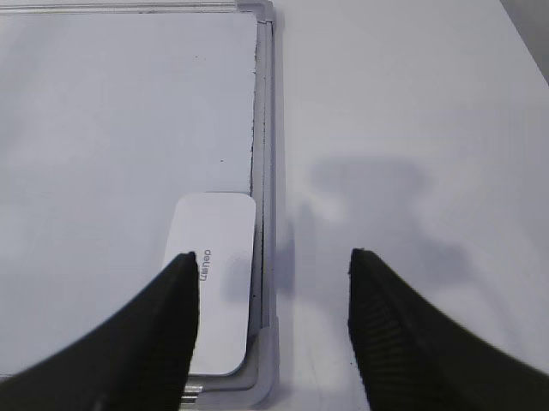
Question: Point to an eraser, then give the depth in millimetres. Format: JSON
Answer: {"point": [214, 266], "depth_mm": 282}

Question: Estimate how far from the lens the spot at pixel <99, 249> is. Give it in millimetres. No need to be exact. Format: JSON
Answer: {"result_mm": 331}

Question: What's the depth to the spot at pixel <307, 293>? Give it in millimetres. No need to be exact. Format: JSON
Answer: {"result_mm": 315}

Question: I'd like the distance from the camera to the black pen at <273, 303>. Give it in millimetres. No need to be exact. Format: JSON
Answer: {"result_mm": null}

